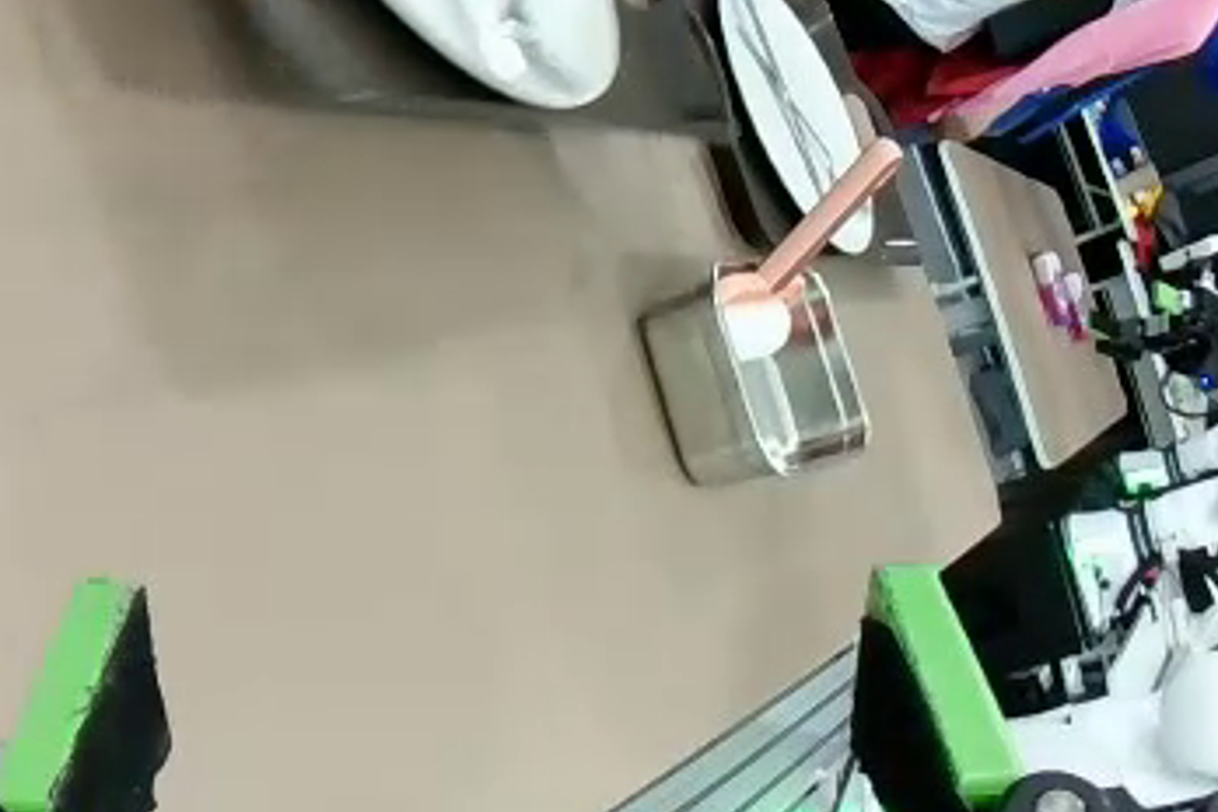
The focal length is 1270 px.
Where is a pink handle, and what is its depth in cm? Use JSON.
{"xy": [869, 173], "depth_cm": 69.0}
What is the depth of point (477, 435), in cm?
55.8
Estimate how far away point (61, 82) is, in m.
0.434
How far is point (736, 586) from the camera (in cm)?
69.6
